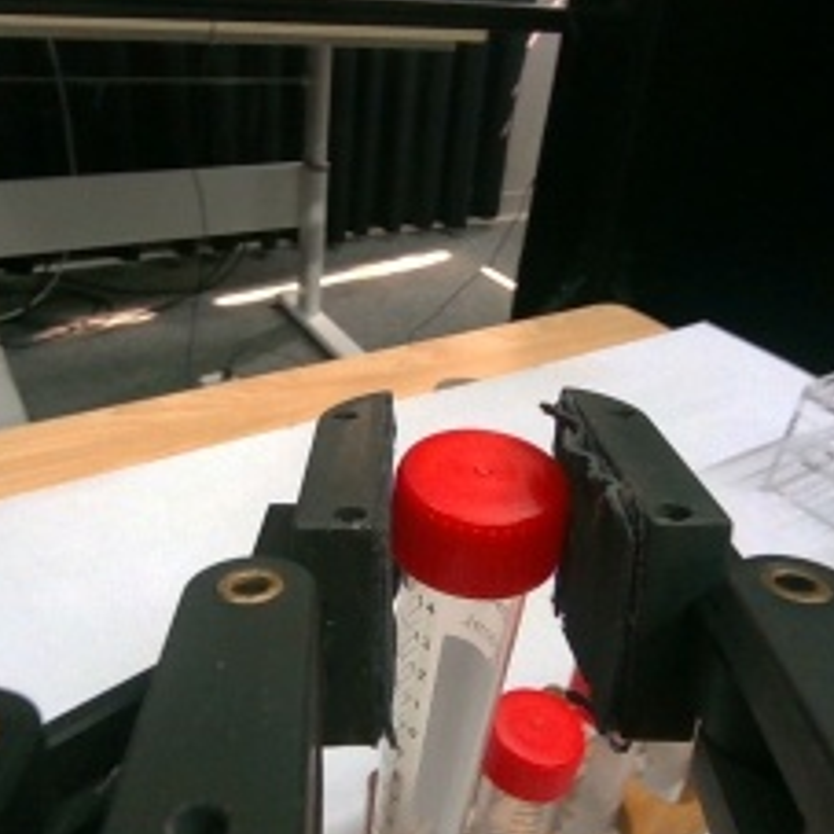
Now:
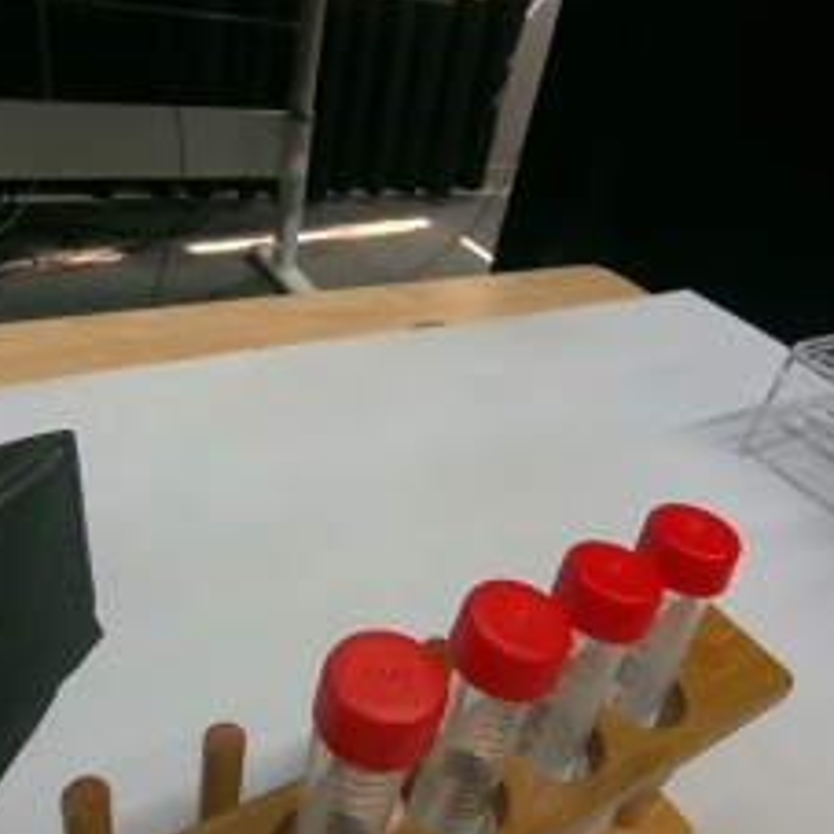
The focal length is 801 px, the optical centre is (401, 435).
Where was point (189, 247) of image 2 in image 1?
[216, 301]
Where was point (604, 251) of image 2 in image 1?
[624, 278]
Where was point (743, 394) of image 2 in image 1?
[765, 429]
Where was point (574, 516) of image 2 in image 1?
hidden
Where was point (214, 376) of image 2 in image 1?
[252, 457]
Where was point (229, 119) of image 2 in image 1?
[247, 176]
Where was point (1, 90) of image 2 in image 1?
[29, 168]
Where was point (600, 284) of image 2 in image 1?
[619, 323]
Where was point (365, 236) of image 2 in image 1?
[387, 275]
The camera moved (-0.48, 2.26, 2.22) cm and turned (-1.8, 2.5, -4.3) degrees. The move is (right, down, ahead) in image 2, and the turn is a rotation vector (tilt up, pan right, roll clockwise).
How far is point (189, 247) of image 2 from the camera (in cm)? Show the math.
Same point in image 1: (216, 301)
Lens distortion: small
Corrected for the turn = (216, 301) rotated by (1.8, -2.5, 4.3) degrees = (189, 258)
Shift in y = 258 - 247 = 11 px
Pixels from centre = 258 - 435 = -177 px
Depth = (focal length · move down - pixels from centre · move ahead) / shift = (801 · 2.26 - (-177) · 2.22) / 11 = (1810.26 - (-392.94)) / 11 = 2203.2 / 11 = 200.3 cm
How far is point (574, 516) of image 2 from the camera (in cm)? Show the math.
Same point in image 1: hidden, so can't triangulate
Depth by eye ≈ 39.2 cm
